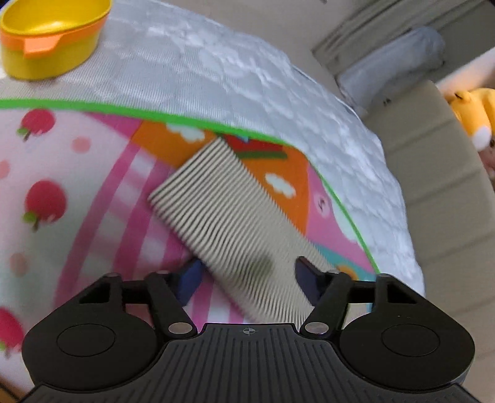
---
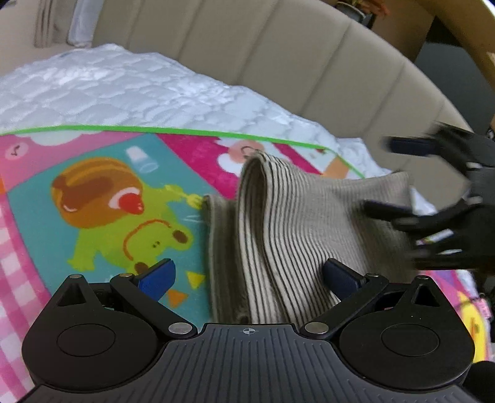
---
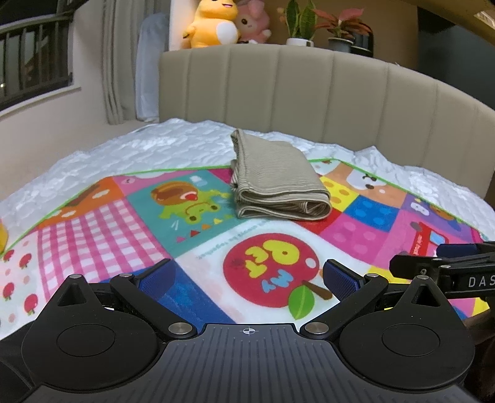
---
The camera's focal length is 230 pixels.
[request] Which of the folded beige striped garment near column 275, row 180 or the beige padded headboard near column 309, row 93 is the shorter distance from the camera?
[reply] the folded beige striped garment
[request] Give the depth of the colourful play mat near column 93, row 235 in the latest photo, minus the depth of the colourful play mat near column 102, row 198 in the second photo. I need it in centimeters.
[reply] 12.8 cm
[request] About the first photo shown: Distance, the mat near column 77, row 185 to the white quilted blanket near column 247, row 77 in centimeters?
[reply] approx. 28.8 cm
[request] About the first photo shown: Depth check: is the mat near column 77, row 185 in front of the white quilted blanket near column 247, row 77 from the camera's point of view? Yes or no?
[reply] yes
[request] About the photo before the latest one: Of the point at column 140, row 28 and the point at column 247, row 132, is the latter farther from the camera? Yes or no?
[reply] no
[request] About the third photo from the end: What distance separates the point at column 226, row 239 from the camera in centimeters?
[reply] approx. 15.4 cm
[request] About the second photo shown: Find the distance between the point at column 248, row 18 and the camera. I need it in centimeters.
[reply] approx. 42.3 cm
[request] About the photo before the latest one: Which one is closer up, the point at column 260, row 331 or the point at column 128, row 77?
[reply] the point at column 260, row 331
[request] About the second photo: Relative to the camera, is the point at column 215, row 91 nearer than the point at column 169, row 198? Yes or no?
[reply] no
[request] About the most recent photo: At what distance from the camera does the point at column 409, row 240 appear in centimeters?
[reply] approx. 31.9 cm
